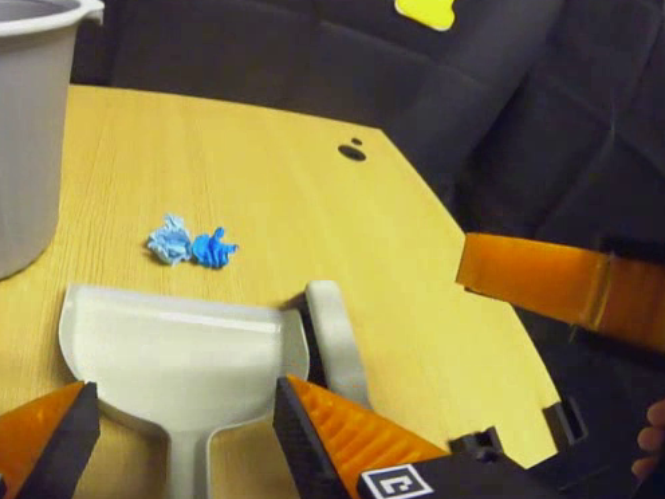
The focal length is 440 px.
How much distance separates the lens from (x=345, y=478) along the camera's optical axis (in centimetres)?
9.0

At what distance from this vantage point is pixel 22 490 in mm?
61

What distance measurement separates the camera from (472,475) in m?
0.084

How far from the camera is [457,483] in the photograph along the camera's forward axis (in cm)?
8.1

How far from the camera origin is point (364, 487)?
0.081 meters

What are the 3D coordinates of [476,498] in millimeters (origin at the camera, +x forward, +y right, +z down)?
(75, 37, 59)

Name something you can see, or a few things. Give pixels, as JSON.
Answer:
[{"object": "white plastic dustpan", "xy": [183, 368]}, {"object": "small white broom", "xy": [331, 349]}]

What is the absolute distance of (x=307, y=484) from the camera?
104 mm

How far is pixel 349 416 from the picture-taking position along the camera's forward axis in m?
0.123

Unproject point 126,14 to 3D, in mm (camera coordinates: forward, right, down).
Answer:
(502, -278, -411)

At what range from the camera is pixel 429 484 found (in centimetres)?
8.1
